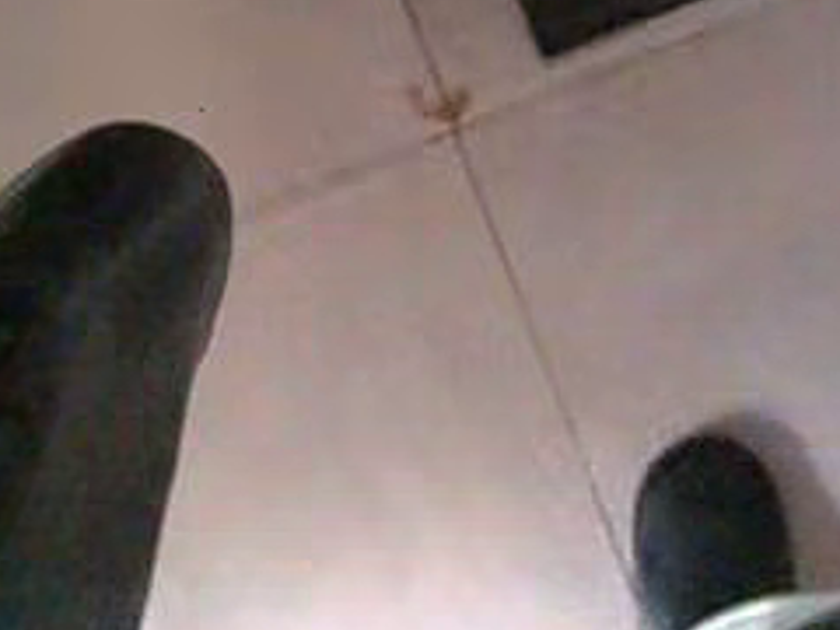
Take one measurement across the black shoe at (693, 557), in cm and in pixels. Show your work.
Physical size ≈ 6.6 cm
Opposite edges: (636, 567), (789, 543)
Apparent size = √((789 − 636)² + (567 − 543)²) = 155 px
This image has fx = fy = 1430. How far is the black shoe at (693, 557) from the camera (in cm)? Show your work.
Depth = focal length × physical size / apparent size = 1430 × 6.6 / 155 = 60.9 cm
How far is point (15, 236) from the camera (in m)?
0.082
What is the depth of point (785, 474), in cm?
63.5
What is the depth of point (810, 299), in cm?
63.6
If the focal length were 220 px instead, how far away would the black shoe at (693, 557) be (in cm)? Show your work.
Depth = focal length × physical size / apparent size = 220 × 6.6 / 155 = 9.4 cm
